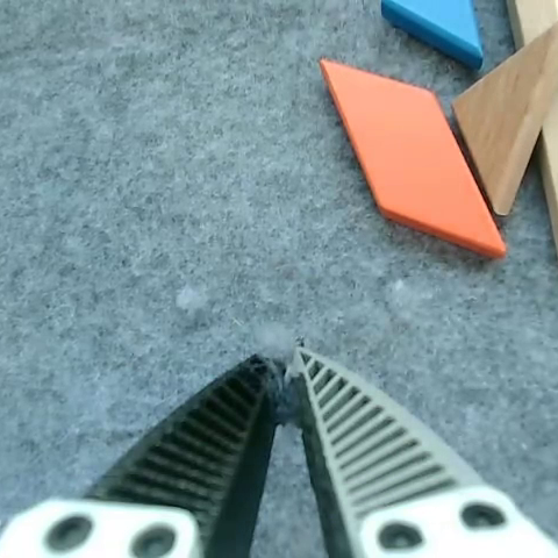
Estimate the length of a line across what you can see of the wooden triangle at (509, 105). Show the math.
True size ≈ 2.2 cm
Edge pixels: (467, 89), (545, 120)
Size in pixels = √((545 − 467)² + (120 − 89)²) = 84 px
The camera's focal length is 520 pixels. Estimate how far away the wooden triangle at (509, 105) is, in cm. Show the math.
Depth = focal length × true size ÷ size in pixels = 520 × 2.2 ÷ 84 = 13.6 cm
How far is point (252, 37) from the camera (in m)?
0.170
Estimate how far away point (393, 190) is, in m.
0.142
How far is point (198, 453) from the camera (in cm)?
9.5
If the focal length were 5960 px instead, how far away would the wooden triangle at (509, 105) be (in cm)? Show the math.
Depth = focal length × true size ÷ size in pixels = 5960 × 2.2 ÷ 84 = 156.1 cm
